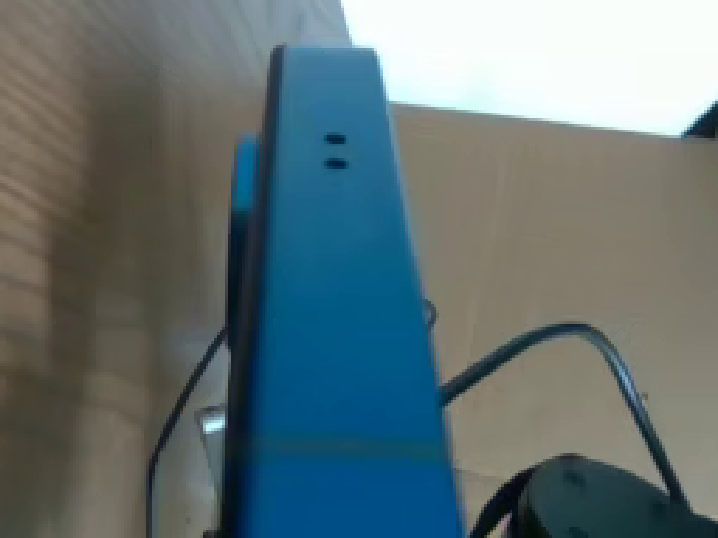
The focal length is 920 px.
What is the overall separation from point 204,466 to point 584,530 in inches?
13.73

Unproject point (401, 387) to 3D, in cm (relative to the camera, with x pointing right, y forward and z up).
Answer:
(0.3, 7.9, -1.0)

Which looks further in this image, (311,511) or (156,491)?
(156,491)

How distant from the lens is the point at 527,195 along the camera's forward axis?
1.065 meters

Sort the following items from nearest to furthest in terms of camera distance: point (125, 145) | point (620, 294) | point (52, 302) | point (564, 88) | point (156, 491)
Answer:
1. point (52, 302)
2. point (125, 145)
3. point (156, 491)
4. point (564, 88)
5. point (620, 294)

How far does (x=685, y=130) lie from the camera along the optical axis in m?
1.039

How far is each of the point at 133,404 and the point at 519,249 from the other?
703 millimetres

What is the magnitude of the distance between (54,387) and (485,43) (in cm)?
62.9

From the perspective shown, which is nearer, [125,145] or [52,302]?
[52,302]

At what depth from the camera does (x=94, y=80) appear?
0.322 metres

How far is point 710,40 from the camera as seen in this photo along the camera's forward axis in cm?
78.0

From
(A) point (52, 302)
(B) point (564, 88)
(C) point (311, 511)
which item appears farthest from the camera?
(B) point (564, 88)

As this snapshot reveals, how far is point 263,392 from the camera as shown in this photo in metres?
0.077

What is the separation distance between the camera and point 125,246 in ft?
1.239

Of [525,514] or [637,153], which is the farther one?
[637,153]

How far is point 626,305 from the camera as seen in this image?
3.392ft

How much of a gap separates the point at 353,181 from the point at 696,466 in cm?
99.3

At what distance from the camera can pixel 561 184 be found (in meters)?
1.060

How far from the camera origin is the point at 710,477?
100.1cm

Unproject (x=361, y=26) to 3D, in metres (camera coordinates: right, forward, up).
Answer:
(0.000, 0.862, 0.225)

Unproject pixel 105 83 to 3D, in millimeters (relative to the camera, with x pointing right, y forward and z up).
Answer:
(-94, 331, 68)

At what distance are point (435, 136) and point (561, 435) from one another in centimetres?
37.0

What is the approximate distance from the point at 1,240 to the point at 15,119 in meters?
0.037
